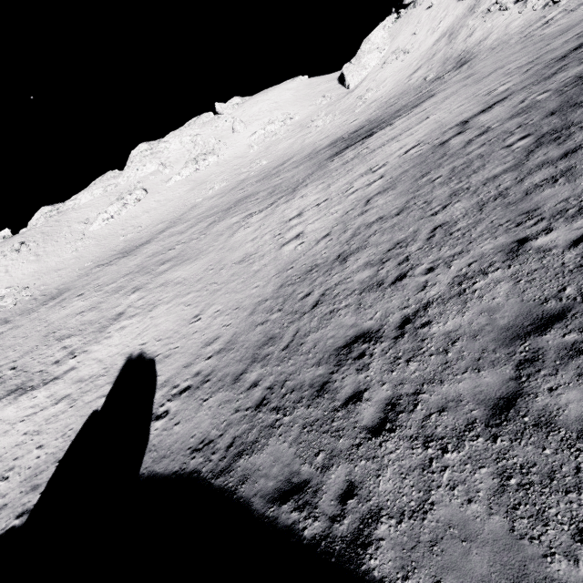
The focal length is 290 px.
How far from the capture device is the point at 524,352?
17.4ft

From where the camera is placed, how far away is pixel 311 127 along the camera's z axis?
51.3m

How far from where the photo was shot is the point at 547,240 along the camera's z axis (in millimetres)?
6750

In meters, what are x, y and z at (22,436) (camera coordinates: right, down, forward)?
(-14.46, 7.81, 15.66)

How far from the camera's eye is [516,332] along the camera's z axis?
566 centimetres

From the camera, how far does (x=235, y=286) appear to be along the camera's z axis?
1747 cm

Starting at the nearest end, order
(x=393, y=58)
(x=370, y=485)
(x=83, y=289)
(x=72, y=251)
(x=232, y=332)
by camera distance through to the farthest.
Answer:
(x=370, y=485), (x=232, y=332), (x=83, y=289), (x=72, y=251), (x=393, y=58)

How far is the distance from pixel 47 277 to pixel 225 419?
46396 mm

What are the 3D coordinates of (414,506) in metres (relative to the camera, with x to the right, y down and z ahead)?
(1.96, 3.41, 4.63)

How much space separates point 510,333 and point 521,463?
2445 millimetres

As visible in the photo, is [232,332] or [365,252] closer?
[365,252]

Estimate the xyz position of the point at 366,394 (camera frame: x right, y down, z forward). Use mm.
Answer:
(1754, 2414, 6805)

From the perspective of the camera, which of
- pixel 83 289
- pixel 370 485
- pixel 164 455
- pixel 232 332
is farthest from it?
pixel 83 289

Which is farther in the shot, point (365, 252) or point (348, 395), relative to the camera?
point (365, 252)

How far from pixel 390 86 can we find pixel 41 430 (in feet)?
188

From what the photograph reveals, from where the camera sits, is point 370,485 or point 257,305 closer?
point 370,485

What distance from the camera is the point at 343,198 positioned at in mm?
17641

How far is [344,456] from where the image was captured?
236 inches

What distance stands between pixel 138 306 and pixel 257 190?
19.1 meters

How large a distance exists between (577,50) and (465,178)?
10.8 m

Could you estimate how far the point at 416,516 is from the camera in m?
4.52

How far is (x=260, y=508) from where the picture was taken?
20.7ft

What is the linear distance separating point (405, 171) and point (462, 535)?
15.0 meters
